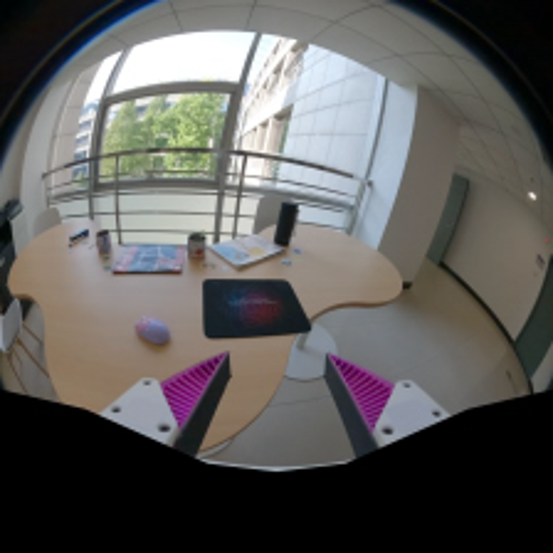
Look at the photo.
Please tell me whether the blue book at (146, 257) or the small lilac mouse at (154, 329) is farther from the camera.

The blue book

Find the distance between the black mouse mat at (255, 307) and the camera.

629mm

What's the range from the camera to the dark cup at (196, 245)?

744mm

From the camera, how far is the surface at (164, 312)?

532mm

Tell which is farther away: the light wooden table at (99, 317) or the black box at (285, 225).

The black box

is the white notebook at (248, 250) behind the surface at (371, 223) depth-wise
(yes/no)

No

